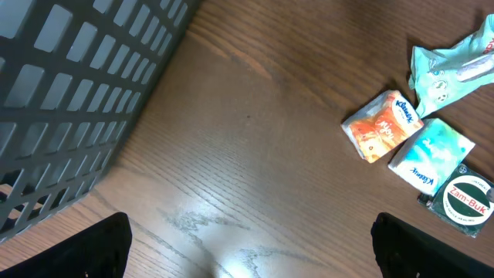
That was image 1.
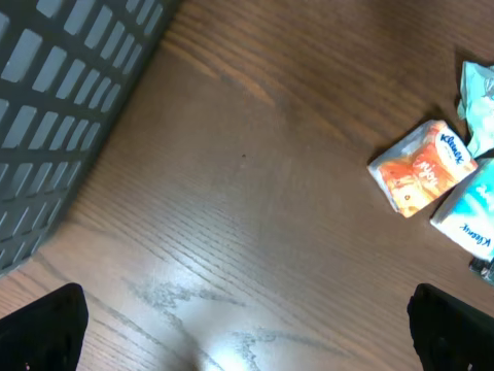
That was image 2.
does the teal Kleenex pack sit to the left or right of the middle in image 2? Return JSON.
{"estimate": "right"}
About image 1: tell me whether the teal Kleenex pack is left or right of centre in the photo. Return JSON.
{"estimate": "right"}
